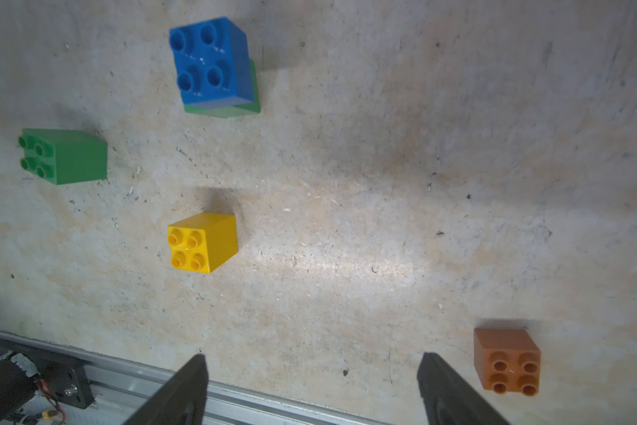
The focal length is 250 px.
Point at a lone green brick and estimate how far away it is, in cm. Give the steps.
Location: (70, 156)
Endpoints: (61, 184), (63, 130)
Size in pixels = √((63 − 61)² + (184 − 130)²) = 54 px
Real size ≈ 4.3 cm
Depth = focal length × real size / size in pixels = 250 × 4.3 / 54 = 19.9 cm
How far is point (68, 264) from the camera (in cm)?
28.2
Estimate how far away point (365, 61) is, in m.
0.153
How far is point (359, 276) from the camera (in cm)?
19.2
